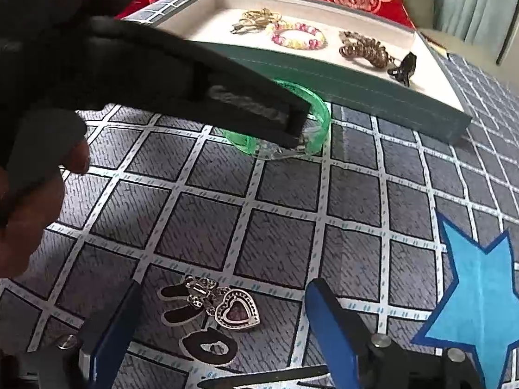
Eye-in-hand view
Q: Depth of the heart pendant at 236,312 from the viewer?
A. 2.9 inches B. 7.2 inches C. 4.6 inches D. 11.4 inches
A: C.
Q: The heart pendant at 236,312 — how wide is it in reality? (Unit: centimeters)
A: 1.8 centimeters
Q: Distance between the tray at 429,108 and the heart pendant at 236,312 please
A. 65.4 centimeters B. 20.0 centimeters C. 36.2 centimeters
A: B.
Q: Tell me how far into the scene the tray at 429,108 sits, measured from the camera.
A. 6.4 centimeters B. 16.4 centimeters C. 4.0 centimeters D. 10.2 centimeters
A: B.
